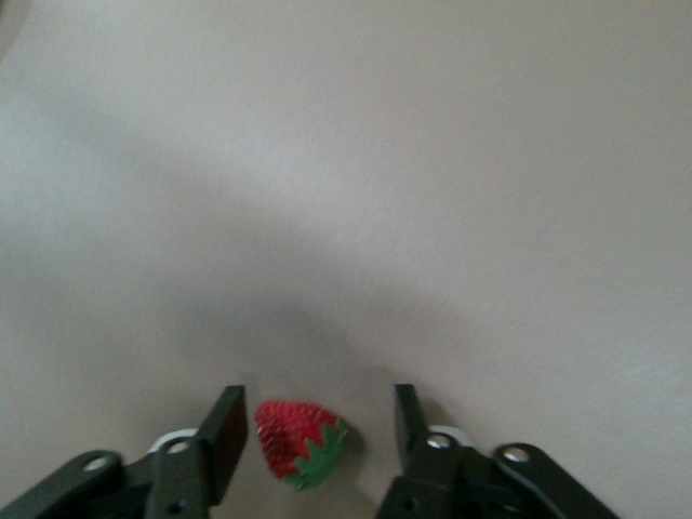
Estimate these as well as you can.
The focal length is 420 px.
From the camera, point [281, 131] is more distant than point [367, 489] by 5.8 centimeters.
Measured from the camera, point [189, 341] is 20.7 centimeters away.
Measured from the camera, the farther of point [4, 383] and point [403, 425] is point [4, 383].
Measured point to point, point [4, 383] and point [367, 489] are 21.6 centimeters apart.
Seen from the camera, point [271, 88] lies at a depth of 23.3 centimeters.
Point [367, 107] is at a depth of 21.0 centimeters.
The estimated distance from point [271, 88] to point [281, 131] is 3.0 centimeters.
